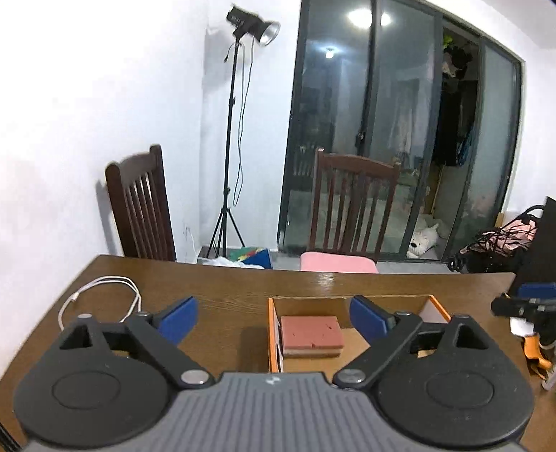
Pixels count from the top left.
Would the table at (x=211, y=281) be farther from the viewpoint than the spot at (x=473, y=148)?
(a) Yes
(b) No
b

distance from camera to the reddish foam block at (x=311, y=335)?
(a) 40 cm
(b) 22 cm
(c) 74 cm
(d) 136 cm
a

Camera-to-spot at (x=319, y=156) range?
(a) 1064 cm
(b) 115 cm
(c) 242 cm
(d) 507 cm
b

